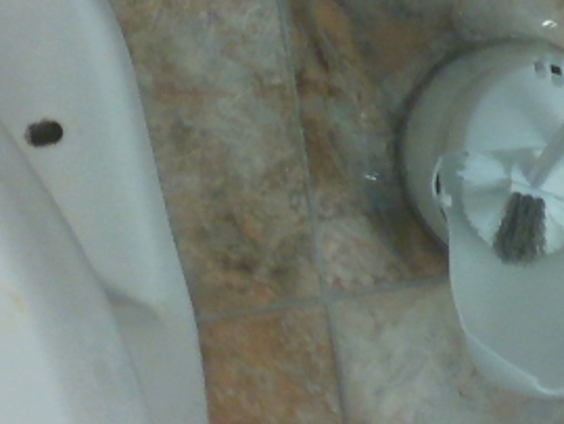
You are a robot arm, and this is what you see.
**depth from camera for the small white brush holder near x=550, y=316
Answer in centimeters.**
60.2 centimeters

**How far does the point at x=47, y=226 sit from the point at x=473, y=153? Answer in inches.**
8.6 inches

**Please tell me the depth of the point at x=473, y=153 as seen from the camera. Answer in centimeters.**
56.1 centimeters

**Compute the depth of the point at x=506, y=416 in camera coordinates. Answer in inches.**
28.8 inches

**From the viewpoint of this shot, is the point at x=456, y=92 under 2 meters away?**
yes

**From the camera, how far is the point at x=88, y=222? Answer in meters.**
0.729 meters

